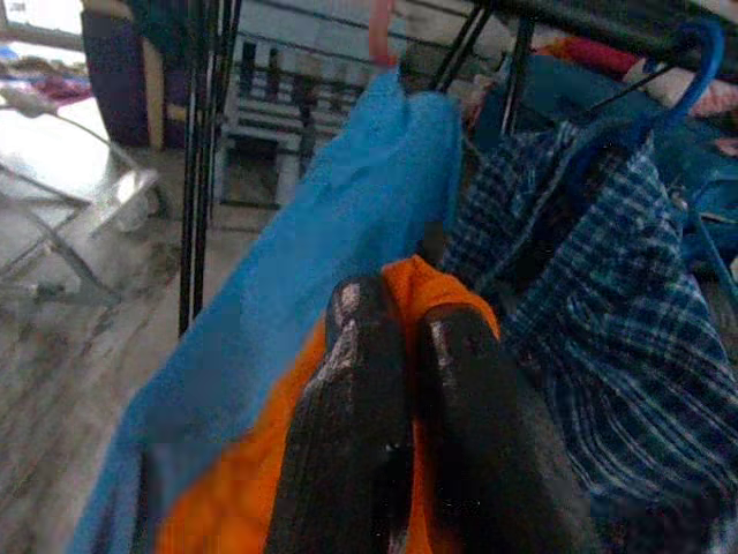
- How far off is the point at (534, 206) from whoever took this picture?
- It's roughly 39.1 cm from the lens.
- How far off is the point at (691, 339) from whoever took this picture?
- It's roughly 28.3 cm from the lens.
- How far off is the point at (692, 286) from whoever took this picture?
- It's roughly 29.0 cm from the lens.
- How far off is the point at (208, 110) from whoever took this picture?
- It's roughly 69.3 cm from the lens.
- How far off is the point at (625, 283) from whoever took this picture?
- It's roughly 31.6 cm from the lens.
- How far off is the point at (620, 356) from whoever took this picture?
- It's roughly 31.2 cm from the lens.
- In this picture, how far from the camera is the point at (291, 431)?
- The depth is 6.5 cm.
